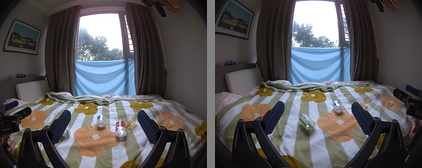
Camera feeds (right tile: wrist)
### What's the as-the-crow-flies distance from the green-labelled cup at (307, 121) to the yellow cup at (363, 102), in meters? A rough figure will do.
0.44m.

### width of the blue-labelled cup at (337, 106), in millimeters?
57mm.

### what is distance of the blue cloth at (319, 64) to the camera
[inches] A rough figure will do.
53in.

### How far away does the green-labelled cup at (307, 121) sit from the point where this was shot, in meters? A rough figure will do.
0.37m.

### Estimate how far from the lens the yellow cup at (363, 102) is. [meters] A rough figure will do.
0.53m.

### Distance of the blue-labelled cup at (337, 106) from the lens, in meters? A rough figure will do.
0.52m.

